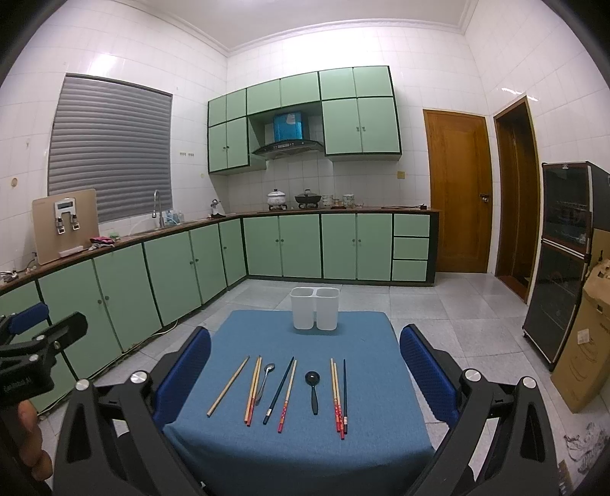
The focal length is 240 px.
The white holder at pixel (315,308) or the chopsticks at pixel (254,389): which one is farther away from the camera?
Probably the white holder.

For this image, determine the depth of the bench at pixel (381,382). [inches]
About 18.9 inches from the camera.

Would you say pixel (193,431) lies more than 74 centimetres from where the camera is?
no

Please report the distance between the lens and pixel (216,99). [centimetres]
Roughly 242.5 centimetres.

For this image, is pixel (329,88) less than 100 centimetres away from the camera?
no

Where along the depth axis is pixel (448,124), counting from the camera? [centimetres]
Maybe 209.3 centimetres.

